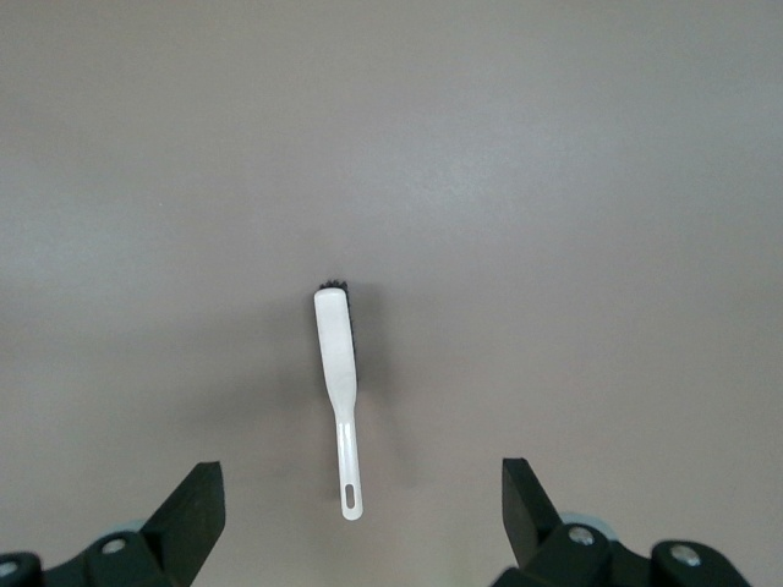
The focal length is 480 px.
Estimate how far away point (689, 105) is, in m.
0.572
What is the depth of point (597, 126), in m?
0.576
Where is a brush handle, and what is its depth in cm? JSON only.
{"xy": [346, 427], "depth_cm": 57.6}
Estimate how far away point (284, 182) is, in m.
0.588
